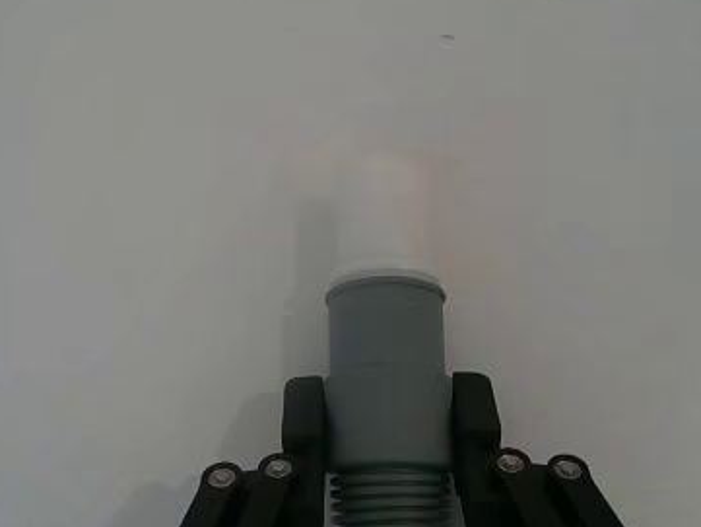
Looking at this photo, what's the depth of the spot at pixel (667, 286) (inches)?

Approximately 6.4 in

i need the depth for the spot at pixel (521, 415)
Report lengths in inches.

Approximately 6.3 in

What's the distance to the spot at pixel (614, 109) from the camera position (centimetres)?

Approximately 18.0 cm

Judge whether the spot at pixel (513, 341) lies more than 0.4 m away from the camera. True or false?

False

